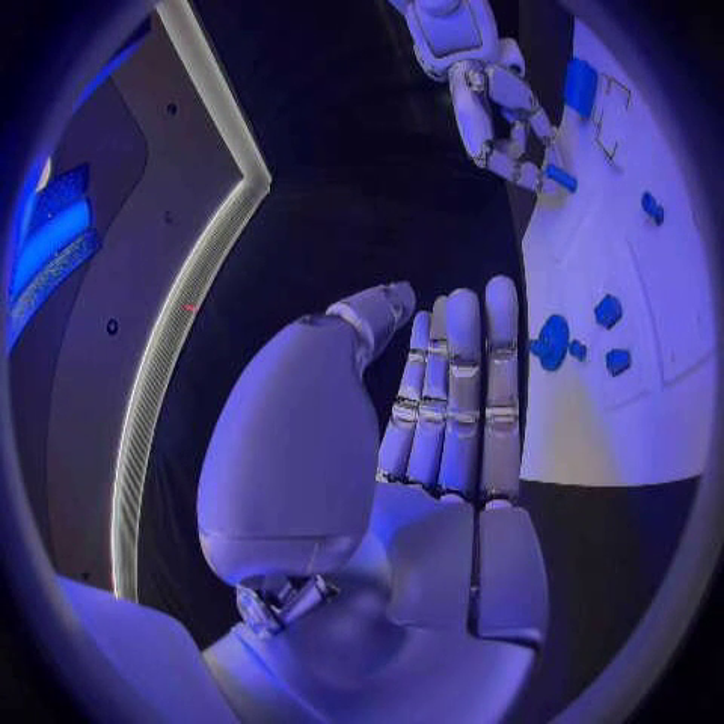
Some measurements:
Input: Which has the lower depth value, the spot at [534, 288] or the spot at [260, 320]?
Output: the spot at [534, 288]
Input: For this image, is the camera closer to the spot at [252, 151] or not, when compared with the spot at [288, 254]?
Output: nope
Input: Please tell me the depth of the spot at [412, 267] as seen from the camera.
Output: around 71.1 centimeters
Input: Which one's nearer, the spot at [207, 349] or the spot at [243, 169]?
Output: the spot at [207, 349]
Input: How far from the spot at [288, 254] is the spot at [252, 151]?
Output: around 99.5 centimeters
